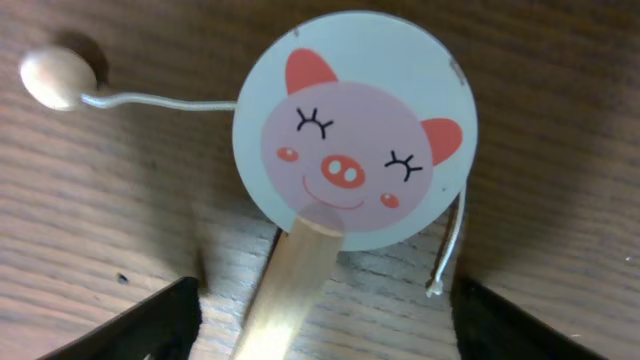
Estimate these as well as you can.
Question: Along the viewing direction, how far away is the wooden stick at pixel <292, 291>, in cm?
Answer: 7.9cm.

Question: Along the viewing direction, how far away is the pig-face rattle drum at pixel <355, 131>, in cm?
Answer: 6.5cm.

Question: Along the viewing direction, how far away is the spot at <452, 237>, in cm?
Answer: 8.6cm.

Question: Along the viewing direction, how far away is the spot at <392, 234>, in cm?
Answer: 7.5cm.

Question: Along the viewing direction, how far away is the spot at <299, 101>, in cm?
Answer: 6.3cm.

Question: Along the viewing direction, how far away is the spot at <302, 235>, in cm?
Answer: 7.4cm.

